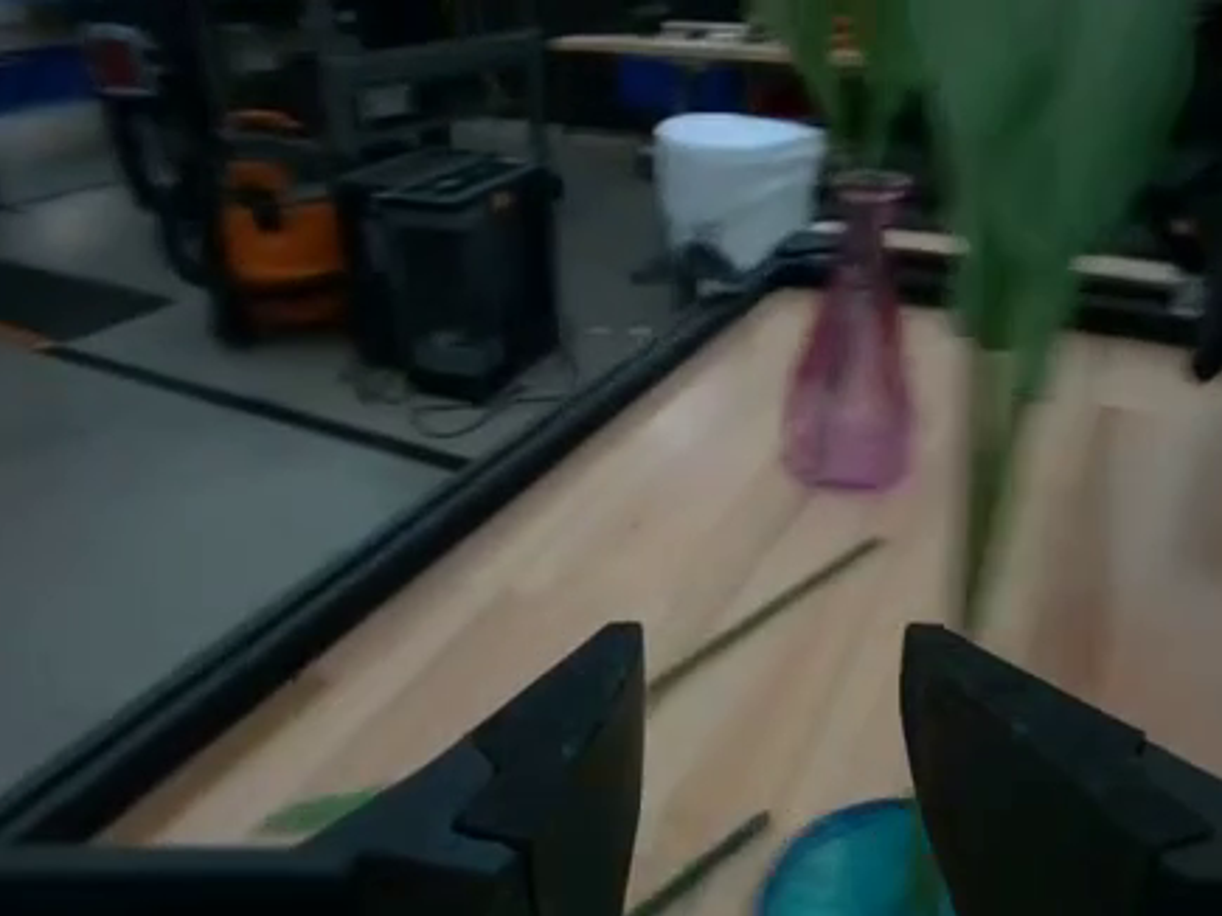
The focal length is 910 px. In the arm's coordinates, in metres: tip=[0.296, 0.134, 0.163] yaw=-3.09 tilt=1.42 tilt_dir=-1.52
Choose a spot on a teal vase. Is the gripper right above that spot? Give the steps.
Teal vase: pixel (880, 914)
Spot straight below the gripper: below the picture
Offset right in the picture ≈ 0.022 m
Offset up in the picture ≈ 0.025 m
Picture right, in the arm's axes = (cos(yaw), sin(yaw)) = (cos(-3.09), sin(-3.09)) = (-0.999, -0.052)
Picture up, in the arm's axes = (-sin(yaw), cos(yaw)) = (0.052, -0.999)
Move = offset right × picture right + offset up × picture up = 0.022 × (-0.999, -0.052) + 0.025 × (0.052, -0.999) = (-0.021, -0.026) m
Target = tip + move = (0.296, 0.134) + (-0.021, -0.026) = (0.275, 0.108) m
Distance to move = √((-0.021)² + (-0.026)²) = 0.033 m
Lined up (within 0.02 m)? 0.033 ≥ 0.02, so no
